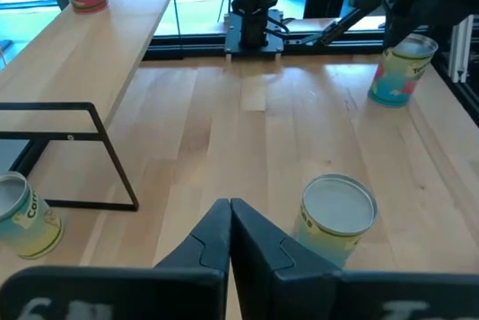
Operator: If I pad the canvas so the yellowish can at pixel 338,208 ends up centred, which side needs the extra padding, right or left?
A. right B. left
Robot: A
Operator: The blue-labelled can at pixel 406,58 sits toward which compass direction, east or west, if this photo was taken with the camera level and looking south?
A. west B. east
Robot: A
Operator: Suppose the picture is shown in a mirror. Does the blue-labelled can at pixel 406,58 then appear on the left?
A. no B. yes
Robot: B
